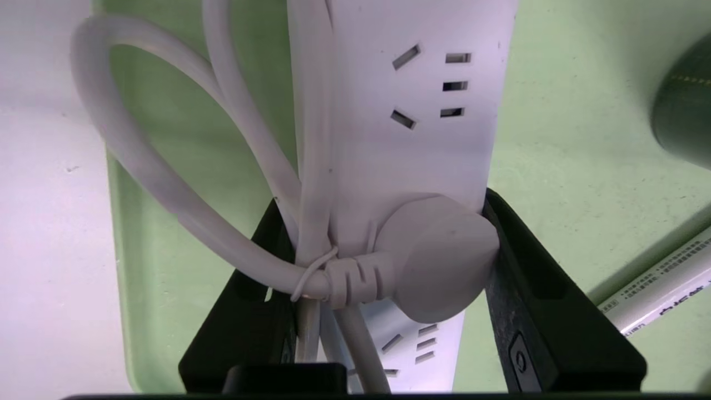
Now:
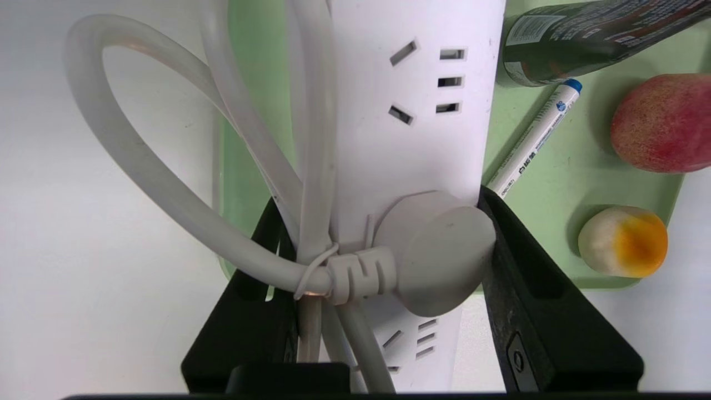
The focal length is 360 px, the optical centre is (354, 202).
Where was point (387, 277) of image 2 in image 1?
moved
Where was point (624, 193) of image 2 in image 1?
out of view
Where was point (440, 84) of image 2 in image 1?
moved
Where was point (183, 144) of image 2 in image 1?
[78, 190]
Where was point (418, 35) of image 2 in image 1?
moved
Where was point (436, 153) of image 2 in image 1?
moved
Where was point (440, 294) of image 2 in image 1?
on the gripper
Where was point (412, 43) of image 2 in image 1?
moved
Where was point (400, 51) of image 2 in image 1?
moved
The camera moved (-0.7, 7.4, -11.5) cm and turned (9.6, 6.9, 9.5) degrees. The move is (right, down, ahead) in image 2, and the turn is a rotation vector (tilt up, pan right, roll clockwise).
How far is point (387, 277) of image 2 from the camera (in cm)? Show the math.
Same point in image 1: it moved, so can't triangulate
Depth ~ 9.2 cm
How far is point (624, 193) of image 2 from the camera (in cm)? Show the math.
Same point in image 1: out of view, so can't triangulate
Depth ~ 31.3 cm
